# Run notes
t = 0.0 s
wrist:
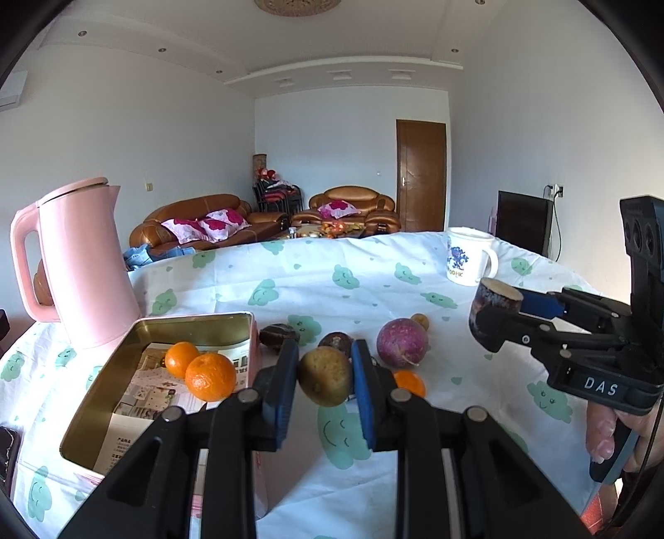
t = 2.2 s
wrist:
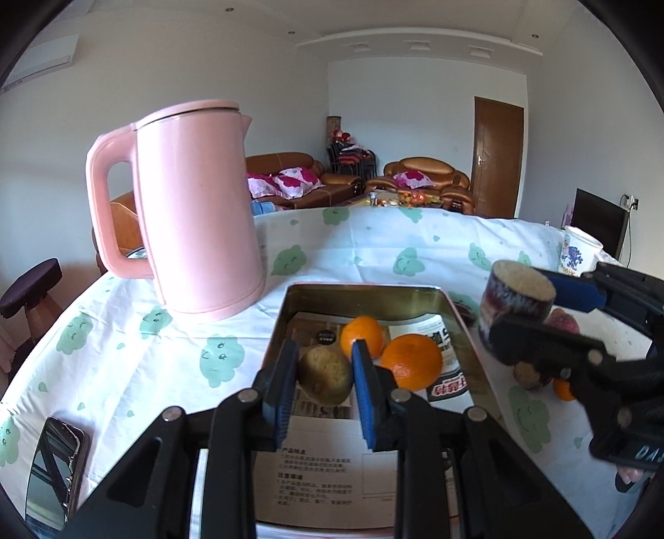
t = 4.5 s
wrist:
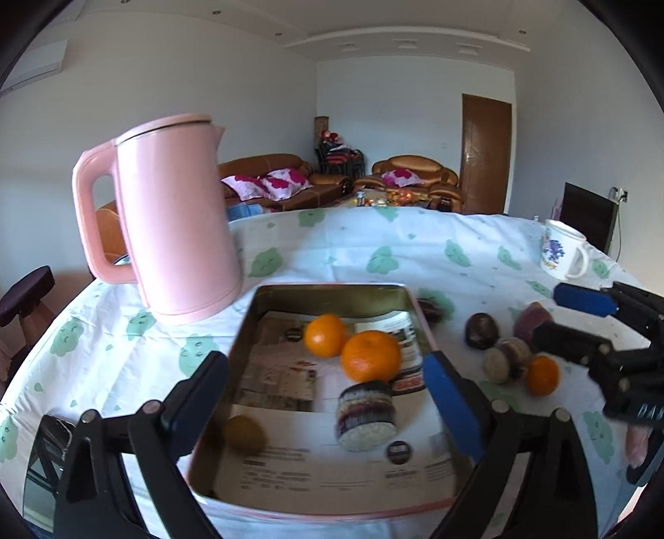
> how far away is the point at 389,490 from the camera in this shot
11.6 cm
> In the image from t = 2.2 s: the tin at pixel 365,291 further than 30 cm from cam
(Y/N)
N
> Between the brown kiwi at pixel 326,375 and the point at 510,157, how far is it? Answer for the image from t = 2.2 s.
465.6 cm
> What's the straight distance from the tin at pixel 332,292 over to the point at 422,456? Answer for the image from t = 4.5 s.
16.8 cm
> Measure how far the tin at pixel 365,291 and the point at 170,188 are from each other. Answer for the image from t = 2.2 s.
20.9 cm
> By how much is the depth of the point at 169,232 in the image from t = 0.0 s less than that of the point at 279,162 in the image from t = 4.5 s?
95.4 cm
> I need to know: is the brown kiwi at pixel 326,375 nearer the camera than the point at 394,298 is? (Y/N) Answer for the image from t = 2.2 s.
Y
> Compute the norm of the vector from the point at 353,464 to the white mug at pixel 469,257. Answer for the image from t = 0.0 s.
39.2 cm
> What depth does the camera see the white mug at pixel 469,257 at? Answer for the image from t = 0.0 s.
40.2 cm
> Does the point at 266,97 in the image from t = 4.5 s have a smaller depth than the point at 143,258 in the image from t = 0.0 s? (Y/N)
N
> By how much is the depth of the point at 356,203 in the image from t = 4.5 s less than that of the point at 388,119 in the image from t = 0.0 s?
161.9 cm
